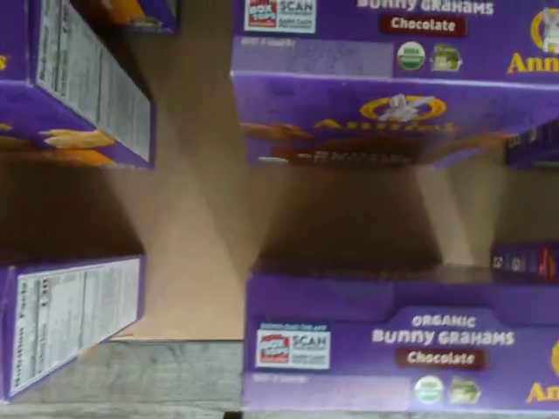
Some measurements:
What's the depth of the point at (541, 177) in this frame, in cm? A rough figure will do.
It's roughly 40 centimetres from the lens.
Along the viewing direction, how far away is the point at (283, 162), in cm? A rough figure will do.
Close to 37 centimetres.
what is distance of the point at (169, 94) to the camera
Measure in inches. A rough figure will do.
Around 15 inches.
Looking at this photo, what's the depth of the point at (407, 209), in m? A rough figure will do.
It's about 0.39 metres away.
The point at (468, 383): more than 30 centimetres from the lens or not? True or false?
False.
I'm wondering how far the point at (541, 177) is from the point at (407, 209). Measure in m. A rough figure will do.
My estimate is 0.11 metres.
